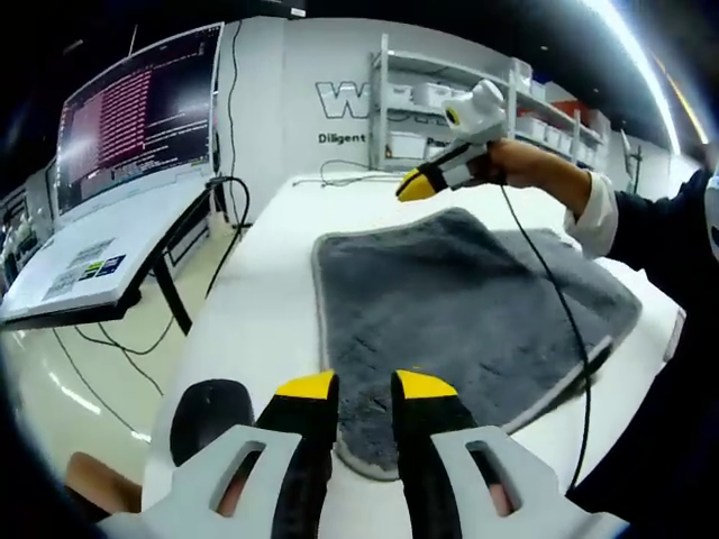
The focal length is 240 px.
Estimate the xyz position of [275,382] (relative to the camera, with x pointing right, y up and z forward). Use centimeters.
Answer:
(-6.8, -8.7, 16.2)

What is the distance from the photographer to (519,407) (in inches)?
5.23

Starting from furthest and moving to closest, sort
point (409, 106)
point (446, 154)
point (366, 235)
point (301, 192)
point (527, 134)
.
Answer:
point (527, 134), point (409, 106), point (301, 192), point (366, 235), point (446, 154)

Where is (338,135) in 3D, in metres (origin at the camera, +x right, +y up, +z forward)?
(-0.282, 1.535, 2.407)

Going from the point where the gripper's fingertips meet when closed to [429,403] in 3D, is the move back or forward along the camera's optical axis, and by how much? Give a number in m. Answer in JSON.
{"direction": "back", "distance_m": 0.045}

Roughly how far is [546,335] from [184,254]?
2351 millimetres

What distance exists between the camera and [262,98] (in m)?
1.84

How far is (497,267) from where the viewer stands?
301mm

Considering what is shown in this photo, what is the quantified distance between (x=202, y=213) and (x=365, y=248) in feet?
7.85

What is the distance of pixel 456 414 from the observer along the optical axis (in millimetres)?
71

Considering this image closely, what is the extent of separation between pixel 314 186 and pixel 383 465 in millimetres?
786

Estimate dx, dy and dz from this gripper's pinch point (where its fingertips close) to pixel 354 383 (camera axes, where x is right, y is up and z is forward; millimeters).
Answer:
(-4, -34, 40)

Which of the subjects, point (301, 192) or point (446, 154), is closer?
point (446, 154)

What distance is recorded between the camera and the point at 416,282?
0.899 ft

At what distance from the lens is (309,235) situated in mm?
402

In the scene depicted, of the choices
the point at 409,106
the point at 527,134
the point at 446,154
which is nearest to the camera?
the point at 446,154

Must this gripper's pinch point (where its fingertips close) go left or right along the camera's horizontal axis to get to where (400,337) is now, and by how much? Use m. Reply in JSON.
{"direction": "right", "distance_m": 0.035}

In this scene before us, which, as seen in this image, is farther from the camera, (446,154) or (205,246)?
(205,246)

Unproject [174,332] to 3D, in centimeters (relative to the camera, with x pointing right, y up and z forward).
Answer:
(-122.7, -40.8, 115.8)

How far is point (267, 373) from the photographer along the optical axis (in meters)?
0.17

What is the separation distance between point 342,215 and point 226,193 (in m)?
2.41

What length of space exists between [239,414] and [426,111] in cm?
242.2

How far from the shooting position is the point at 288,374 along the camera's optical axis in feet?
0.56

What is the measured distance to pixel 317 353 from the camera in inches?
7.47

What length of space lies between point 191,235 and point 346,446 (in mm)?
2377

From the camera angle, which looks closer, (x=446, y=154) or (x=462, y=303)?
(x=462, y=303)

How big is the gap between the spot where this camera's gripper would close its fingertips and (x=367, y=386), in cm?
5.2
